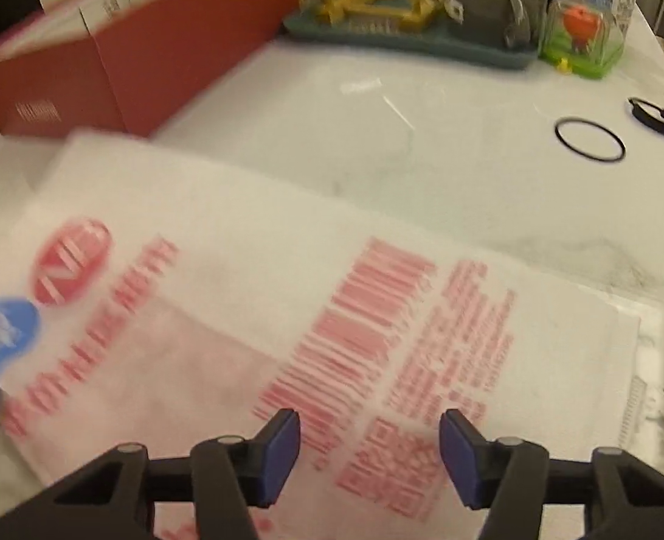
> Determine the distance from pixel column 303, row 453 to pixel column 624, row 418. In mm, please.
137mm.
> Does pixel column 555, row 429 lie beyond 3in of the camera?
Yep.
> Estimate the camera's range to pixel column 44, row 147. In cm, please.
36.2cm.
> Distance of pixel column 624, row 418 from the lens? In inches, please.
6.1in.
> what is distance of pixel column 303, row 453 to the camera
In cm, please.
16.3cm.
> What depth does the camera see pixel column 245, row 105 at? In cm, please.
34.2cm.
